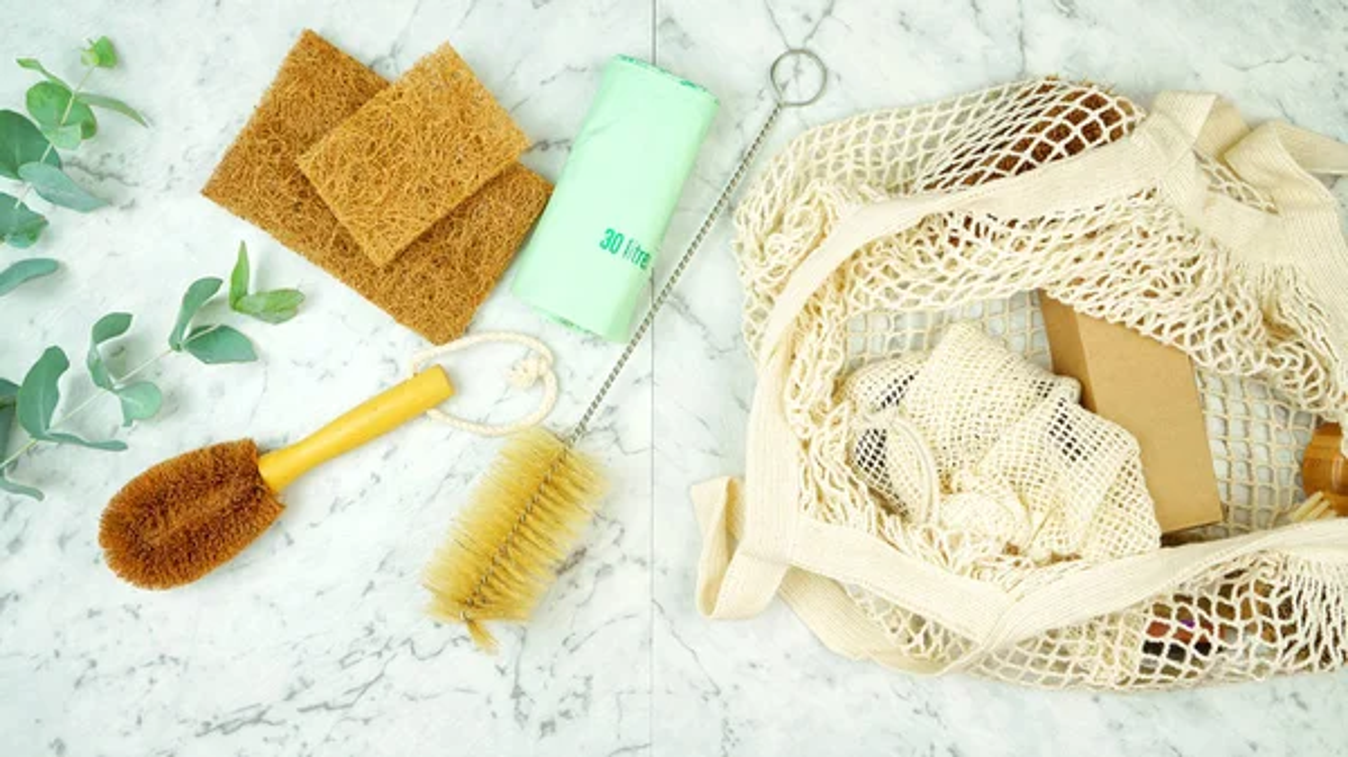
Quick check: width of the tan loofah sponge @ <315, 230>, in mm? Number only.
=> 79
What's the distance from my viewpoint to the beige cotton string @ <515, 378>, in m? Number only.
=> 0.685
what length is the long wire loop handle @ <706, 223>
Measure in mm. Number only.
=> 195
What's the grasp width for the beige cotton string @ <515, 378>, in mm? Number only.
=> 42
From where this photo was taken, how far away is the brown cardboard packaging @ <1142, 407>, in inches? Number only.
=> 26.4
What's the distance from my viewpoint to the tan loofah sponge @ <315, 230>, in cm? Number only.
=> 67.2
